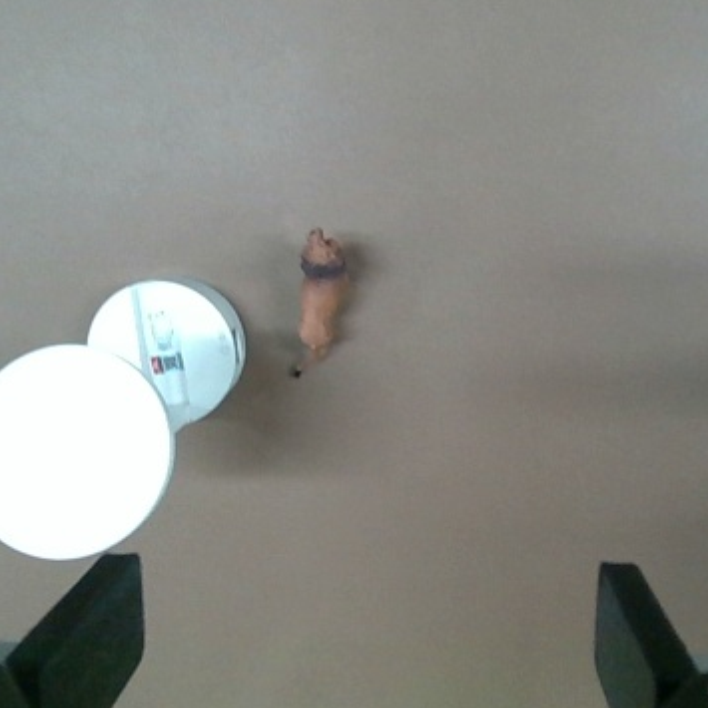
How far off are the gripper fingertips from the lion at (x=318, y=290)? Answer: 420 millimeters
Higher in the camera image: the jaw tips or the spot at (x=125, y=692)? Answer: the jaw tips
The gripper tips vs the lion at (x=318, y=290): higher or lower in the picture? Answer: lower
